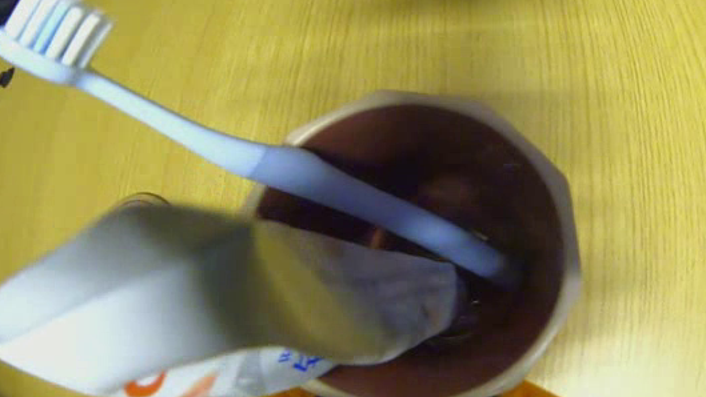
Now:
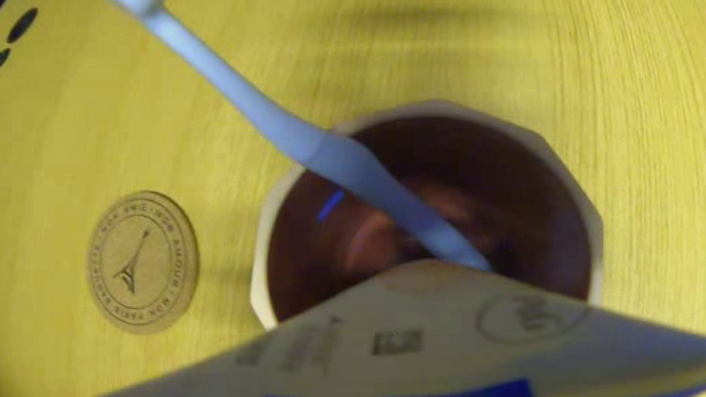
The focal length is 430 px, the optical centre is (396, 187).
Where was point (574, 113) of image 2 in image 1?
[564, 83]
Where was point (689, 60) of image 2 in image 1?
[685, 19]
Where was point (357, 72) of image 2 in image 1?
[337, 60]
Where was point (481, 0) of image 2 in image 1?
out of view
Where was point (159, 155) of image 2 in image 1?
[154, 159]
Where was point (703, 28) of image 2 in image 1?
out of view
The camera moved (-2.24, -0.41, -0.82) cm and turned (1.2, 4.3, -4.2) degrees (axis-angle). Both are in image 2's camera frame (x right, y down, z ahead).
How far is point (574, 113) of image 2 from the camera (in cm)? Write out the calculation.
Same point in image 1: (564, 83)
Lens distortion: too large to triangulate
Depth ≈ 21.4 cm
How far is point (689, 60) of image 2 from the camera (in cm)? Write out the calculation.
Same point in image 1: (685, 19)
Lens distortion: too large to triangulate
Depth ≈ 21.2 cm
